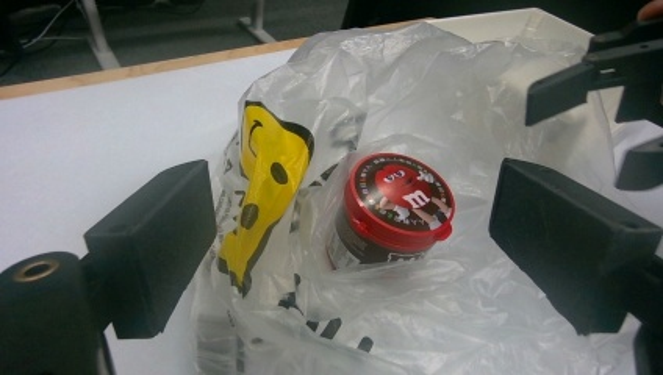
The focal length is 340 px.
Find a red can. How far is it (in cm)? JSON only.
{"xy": [394, 214], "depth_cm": 18.9}
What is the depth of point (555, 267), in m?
0.072
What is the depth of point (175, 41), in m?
1.646
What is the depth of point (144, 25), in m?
1.684
